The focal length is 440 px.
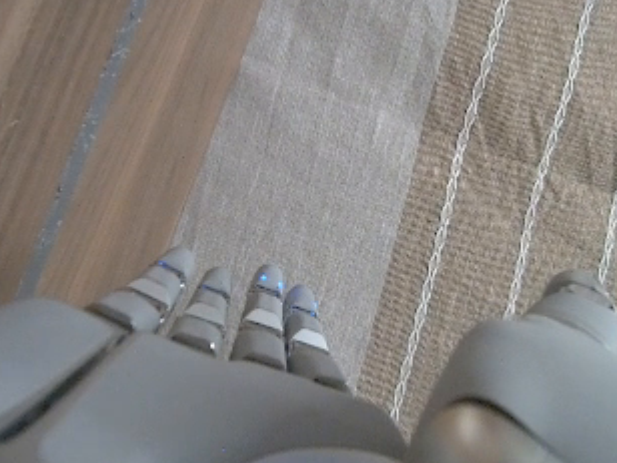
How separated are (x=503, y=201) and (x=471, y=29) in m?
0.203

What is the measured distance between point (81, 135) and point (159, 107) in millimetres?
106

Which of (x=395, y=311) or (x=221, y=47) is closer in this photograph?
(x=221, y=47)

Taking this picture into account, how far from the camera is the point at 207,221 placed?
536 mm

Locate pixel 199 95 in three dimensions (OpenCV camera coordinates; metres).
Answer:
(-0.106, -0.122, 0.451)

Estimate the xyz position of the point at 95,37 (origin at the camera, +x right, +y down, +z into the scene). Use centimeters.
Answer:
(-11.6, -9.7, 25.5)

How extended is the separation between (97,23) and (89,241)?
0.142 m

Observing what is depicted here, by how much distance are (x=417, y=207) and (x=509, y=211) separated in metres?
0.119

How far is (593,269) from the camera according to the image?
1.800 feet

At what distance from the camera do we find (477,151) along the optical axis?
1.825 ft

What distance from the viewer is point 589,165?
21.75 inches

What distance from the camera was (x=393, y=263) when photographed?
1.772ft

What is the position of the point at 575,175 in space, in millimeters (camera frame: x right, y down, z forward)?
(342, -65, 554)

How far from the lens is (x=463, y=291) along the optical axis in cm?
54.1

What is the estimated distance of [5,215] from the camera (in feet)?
0.762

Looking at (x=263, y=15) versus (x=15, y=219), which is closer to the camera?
(x=15, y=219)

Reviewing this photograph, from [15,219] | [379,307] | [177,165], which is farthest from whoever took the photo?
[379,307]

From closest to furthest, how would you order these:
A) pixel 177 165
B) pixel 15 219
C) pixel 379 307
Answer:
pixel 15 219
pixel 177 165
pixel 379 307

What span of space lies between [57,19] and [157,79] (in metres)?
0.127

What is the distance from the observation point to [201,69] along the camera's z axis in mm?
431

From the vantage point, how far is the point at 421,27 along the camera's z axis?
0.559 m

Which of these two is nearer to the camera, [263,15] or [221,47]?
[221,47]

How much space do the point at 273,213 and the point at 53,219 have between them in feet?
0.942
